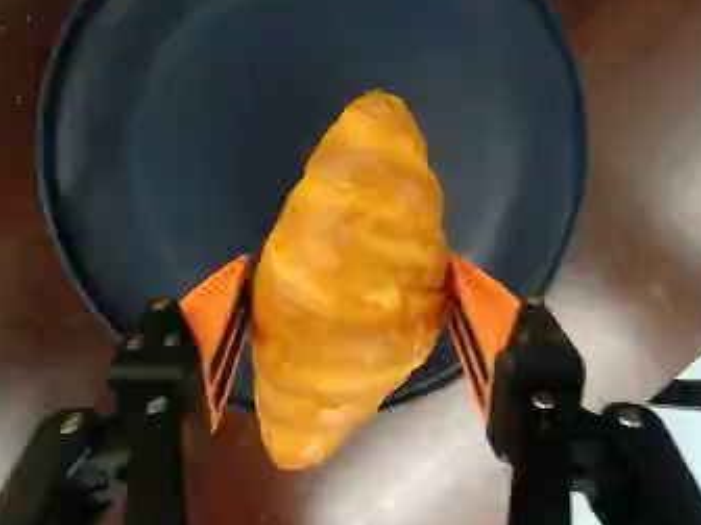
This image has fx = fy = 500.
1. how far away is the round dark blue plate located at <213, 55> from the camera in this shot
Options: 14.4 cm | 22.0 cm
22.0 cm
2. What's the camera depth reading for the golden-brown croissant located at <353, 273>?
Options: 48.5 cm | 27.9 cm | 16.0 cm
16.0 cm
3. Not the pixel distance, the real one: how far is the round dark blue plate located at <213, 55> from the spot at pixel <355, 273>?
Options: 7.2 cm | 3.9 cm | 24.8 cm | 13.3 cm
13.3 cm
4. the depth at the spot at pixel <683, 269>?
Options: 50.1 cm | 28.0 cm
28.0 cm
5. Between the spot at pixel <355, 273> and the spot at pixel <69, 351>, which is at greater depth?
Options: the spot at pixel <355, 273> | the spot at pixel <69, 351>
the spot at pixel <69, 351>
6. Depth to the spot at pixel <439, 451>, please.
Options: 30.3 cm | 18.1 cm
30.3 cm
7. Depth check: which is nearer the camera, the spot at pixel <159, 317> or the spot at pixel <103, 201>?
Options: the spot at pixel <103, 201> | the spot at pixel <159, 317>
the spot at pixel <159, 317>
